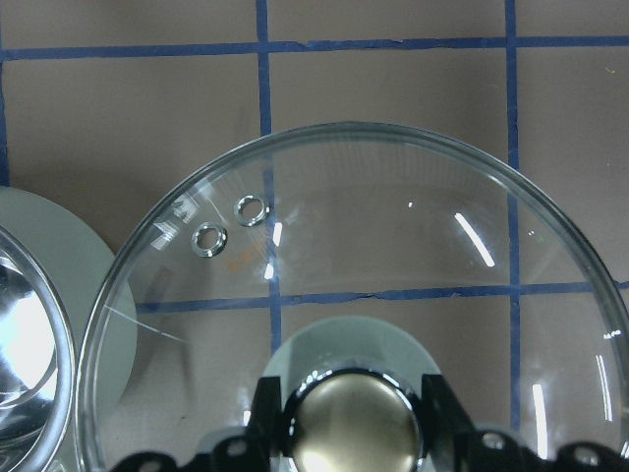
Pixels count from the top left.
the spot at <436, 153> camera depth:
21.1 centimetres.
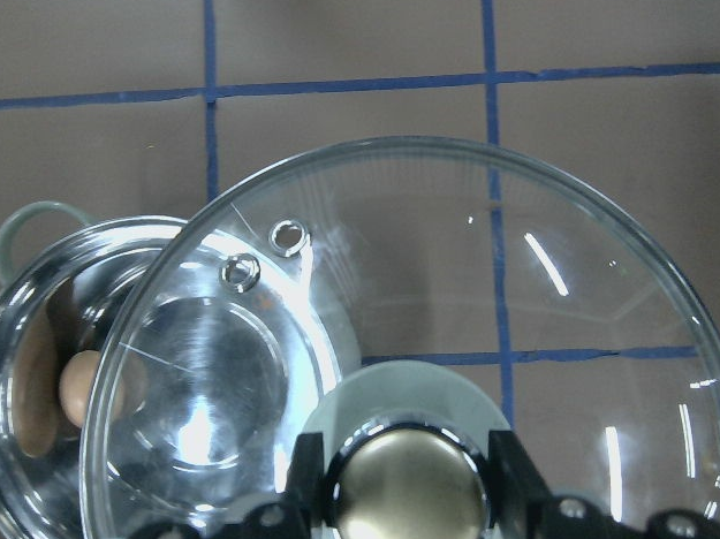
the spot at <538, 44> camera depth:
44.9 centimetres.
